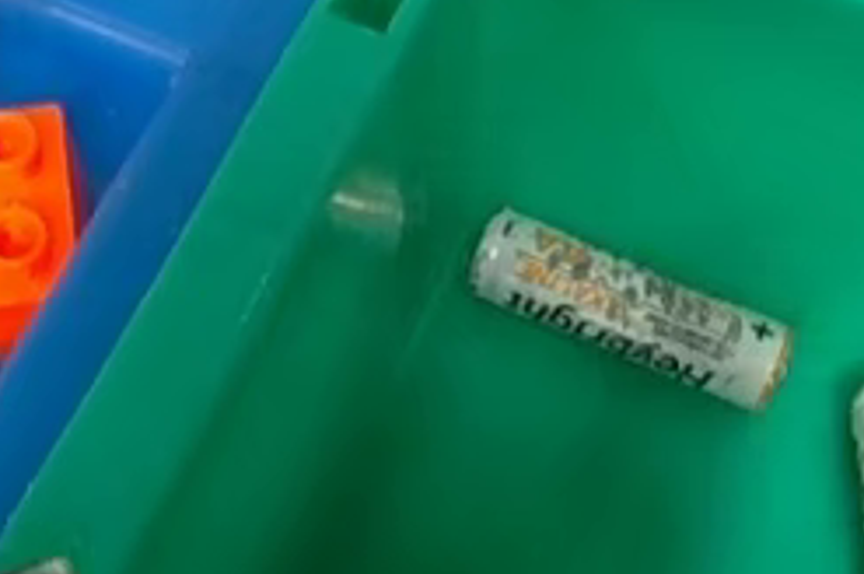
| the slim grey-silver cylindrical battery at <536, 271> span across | 1.3 cm |
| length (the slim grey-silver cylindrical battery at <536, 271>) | 4.9 cm |
